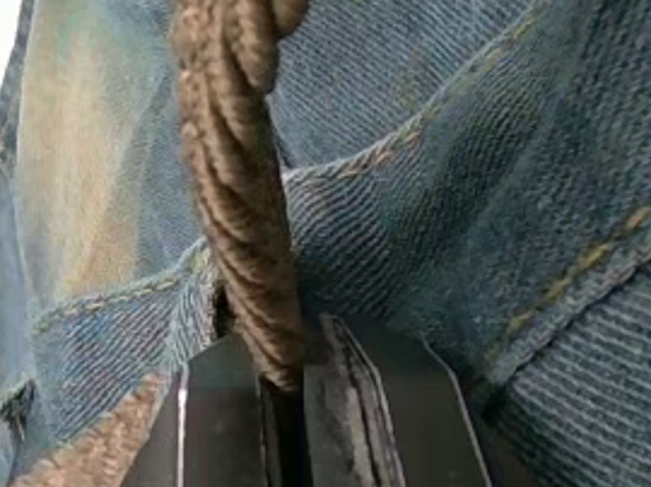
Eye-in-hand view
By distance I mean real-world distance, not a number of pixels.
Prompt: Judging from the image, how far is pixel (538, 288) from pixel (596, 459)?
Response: 16 mm

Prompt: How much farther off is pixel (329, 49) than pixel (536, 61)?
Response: 37 mm

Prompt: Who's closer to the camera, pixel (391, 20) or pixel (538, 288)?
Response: pixel (538, 288)

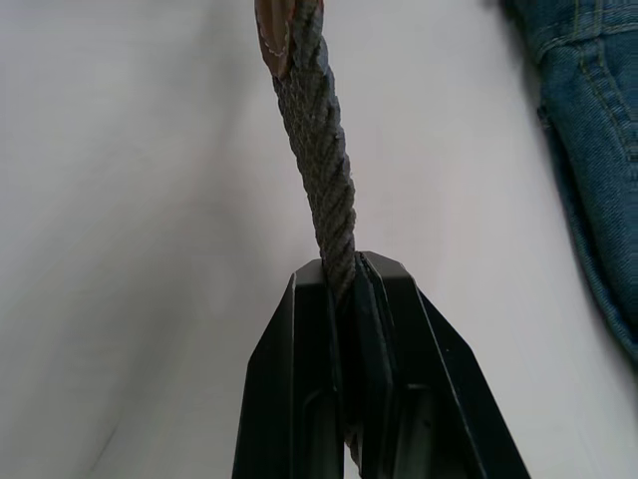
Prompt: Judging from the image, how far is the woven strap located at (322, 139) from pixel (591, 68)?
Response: 182 mm

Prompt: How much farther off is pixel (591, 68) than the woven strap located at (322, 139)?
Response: 112 mm

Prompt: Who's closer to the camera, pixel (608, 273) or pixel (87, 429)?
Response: pixel (87, 429)

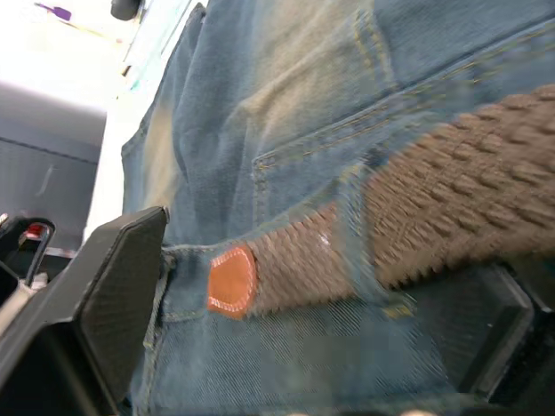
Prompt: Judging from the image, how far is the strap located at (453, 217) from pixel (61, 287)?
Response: 79 mm

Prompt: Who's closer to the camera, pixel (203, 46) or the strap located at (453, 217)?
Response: the strap located at (453, 217)

